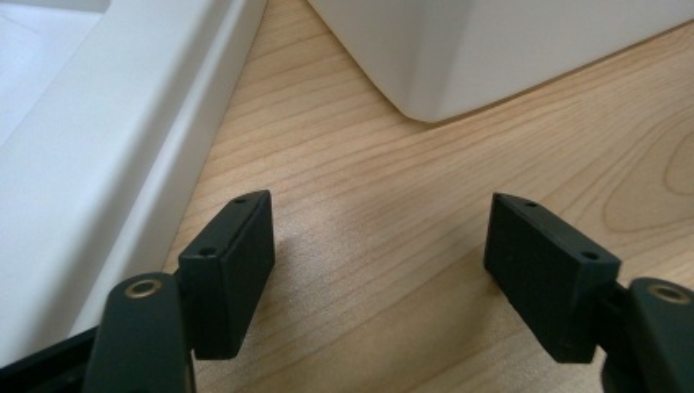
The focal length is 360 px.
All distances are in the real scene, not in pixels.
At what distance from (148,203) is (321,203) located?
0.051 m

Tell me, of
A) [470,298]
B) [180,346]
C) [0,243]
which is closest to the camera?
[180,346]

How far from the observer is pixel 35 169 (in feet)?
0.293

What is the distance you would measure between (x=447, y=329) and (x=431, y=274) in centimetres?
1.6

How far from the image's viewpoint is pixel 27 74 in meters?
0.103

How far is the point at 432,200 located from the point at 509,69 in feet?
0.166

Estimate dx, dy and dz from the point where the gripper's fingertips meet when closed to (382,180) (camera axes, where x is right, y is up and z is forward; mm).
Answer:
(2, 13, 8)

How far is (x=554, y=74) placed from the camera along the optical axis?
137mm

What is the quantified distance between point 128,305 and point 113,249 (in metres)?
0.038

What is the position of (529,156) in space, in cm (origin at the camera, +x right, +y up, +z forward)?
(6.6, 1.5, 12.8)

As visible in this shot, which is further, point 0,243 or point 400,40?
point 400,40

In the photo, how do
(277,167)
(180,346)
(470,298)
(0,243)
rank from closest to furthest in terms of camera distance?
(180,346)
(0,243)
(470,298)
(277,167)

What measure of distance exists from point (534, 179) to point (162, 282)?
117 millimetres

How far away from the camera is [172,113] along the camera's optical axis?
0.109m

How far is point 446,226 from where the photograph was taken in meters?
0.115

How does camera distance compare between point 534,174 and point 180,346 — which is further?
point 534,174

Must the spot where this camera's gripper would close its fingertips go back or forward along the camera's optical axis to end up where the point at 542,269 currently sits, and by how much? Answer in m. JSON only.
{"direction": "back", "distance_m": 0.043}

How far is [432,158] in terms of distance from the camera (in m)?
0.127

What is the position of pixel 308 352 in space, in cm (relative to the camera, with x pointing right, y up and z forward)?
(-1.1, -4.2, 9.6)

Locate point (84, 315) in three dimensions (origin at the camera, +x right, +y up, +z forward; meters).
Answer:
(-0.061, -0.027, 0.081)

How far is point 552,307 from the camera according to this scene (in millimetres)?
68

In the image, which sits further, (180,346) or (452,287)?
(452,287)

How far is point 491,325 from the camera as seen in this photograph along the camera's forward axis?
0.100 metres

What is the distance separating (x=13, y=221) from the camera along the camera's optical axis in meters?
0.082

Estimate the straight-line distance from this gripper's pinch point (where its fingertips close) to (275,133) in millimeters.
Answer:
51

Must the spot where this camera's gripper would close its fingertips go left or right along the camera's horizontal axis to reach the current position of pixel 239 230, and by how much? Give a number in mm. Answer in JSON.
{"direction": "left", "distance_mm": 32}

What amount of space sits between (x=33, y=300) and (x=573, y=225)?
146 millimetres
